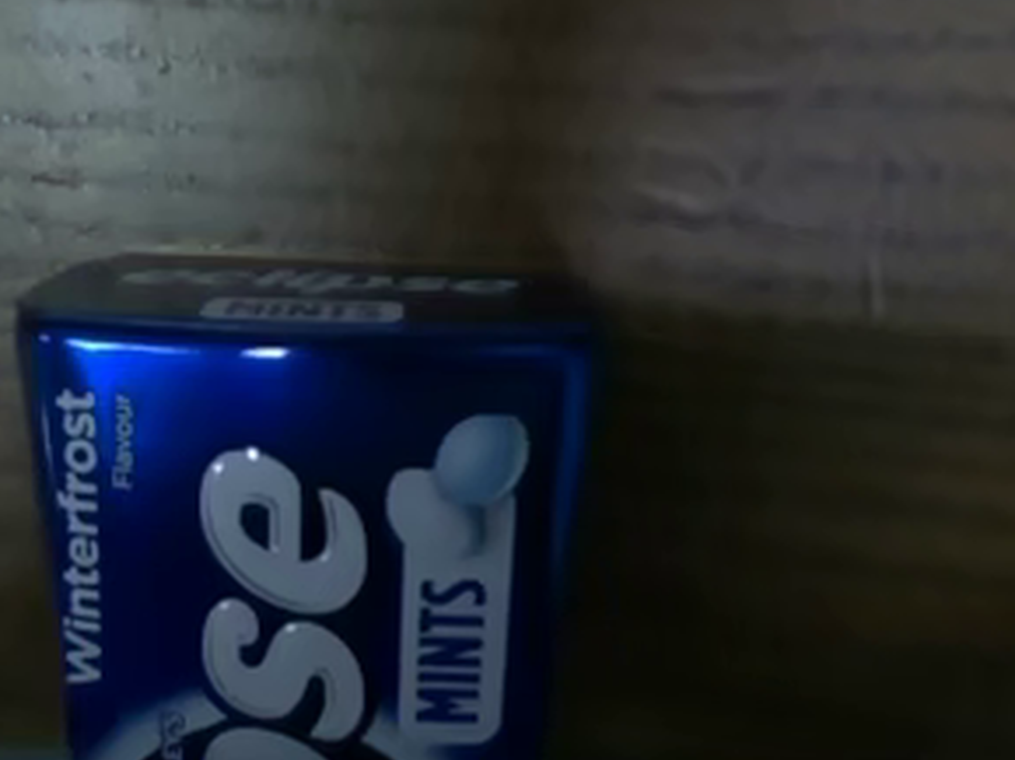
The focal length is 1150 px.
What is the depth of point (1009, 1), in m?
0.081
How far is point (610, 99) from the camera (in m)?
0.085
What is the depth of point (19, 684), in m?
0.101
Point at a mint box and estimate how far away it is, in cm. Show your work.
Pixel: (295, 642)
Endpoints: (61, 642), (551, 642)
Size in the image = 551 − 61 = 490 px
Actual size ≈ 3.4 cm
Depth = focal length × actual size / size in the image = 1150 × 3.4 / 490 = 8.0 cm
